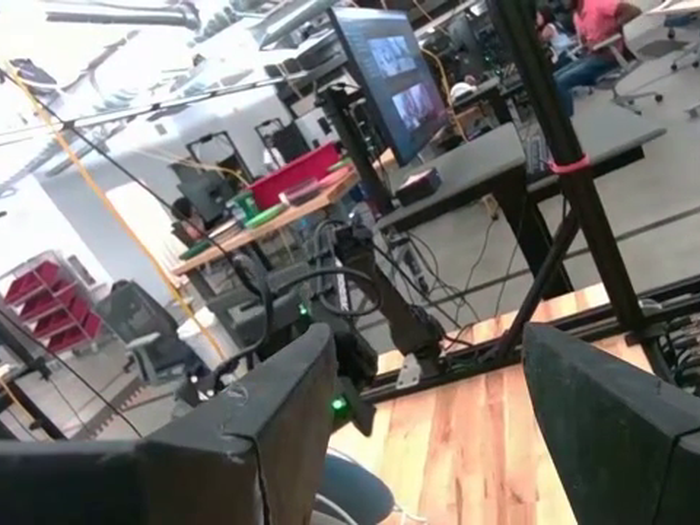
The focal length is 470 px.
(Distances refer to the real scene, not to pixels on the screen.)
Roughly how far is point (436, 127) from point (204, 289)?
225.0cm

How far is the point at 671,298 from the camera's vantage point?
76.1 centimetres

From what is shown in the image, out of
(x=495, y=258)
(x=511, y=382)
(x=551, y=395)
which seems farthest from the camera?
(x=495, y=258)

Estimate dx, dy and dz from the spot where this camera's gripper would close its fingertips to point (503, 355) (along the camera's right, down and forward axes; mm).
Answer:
(269, 153, 752)

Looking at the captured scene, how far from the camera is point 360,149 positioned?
1.437 metres

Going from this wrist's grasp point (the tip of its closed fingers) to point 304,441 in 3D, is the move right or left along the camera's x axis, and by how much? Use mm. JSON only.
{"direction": "left", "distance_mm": 27}

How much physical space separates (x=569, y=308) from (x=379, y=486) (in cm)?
53.0

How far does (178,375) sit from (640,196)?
358.2 centimetres

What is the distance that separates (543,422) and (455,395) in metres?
0.817

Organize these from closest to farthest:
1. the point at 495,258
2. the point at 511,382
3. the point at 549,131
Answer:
the point at 549,131 < the point at 511,382 < the point at 495,258

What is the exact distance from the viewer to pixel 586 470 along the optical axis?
3.00 inches

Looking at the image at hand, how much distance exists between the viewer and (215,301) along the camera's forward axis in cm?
325.7

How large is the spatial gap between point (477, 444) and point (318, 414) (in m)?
0.719

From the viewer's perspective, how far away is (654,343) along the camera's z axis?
0.715m

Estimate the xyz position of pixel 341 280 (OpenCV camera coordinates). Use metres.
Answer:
(-0.008, 0.022, 0.575)

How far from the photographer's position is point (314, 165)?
9.779ft

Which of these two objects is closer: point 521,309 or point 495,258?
point 521,309

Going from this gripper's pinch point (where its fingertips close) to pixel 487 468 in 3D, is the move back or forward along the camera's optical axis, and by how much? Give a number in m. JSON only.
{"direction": "forward", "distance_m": 0.565}

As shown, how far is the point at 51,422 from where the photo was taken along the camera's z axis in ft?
9.809

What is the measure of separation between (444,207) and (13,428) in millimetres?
2766

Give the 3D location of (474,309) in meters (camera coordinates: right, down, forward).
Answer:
(0.729, 0.277, 2.704)

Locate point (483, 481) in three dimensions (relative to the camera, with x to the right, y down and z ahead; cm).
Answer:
(19.1, 31.4, 65.5)

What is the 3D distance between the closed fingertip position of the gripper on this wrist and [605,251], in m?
0.723

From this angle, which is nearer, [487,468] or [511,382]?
[487,468]

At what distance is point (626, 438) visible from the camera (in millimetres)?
65

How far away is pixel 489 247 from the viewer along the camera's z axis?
11.091ft
